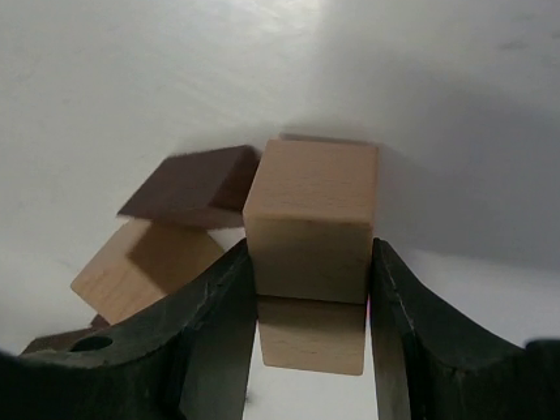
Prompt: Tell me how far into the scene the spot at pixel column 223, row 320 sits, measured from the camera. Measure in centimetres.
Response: The depth is 10.2cm.

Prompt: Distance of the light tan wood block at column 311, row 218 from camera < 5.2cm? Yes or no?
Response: no

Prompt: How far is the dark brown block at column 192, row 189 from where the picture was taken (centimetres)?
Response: Its depth is about 14.7cm.

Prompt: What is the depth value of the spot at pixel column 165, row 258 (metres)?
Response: Estimated at 0.162m.

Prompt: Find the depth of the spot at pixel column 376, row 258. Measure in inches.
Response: 4.9in from the camera.

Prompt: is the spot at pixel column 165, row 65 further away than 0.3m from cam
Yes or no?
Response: no

